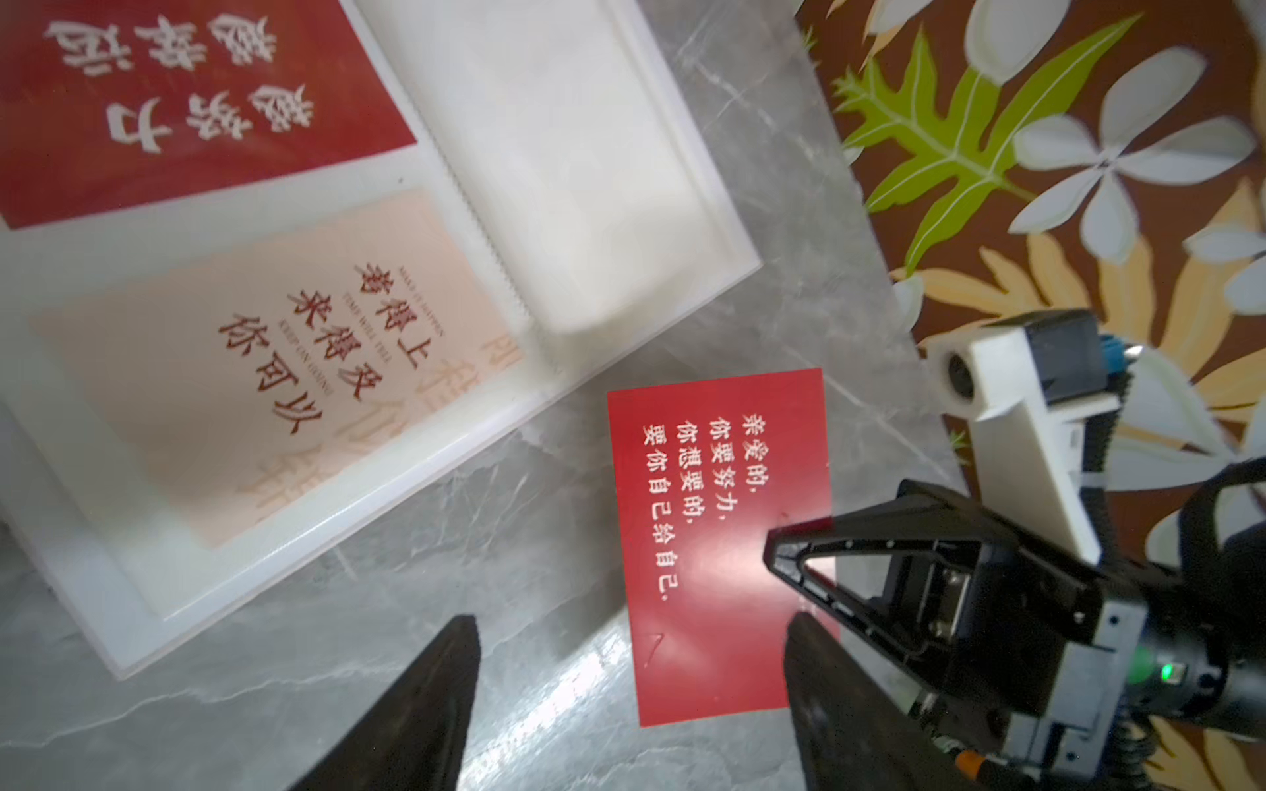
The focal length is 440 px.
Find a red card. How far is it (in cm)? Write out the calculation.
Location: (723, 459)
Edges: (714, 380), (747, 710)
Span in pixels = sqrt((747 - 714)^2 + (710 - 380)^2) = 332 px
Real span: about 14.4 cm
Depth = focal length * real span / span in pixels = 440 * 14.4 / 332 = 19.1 cm
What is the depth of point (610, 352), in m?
0.278
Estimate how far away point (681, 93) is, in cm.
36.5
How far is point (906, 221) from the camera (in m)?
0.529
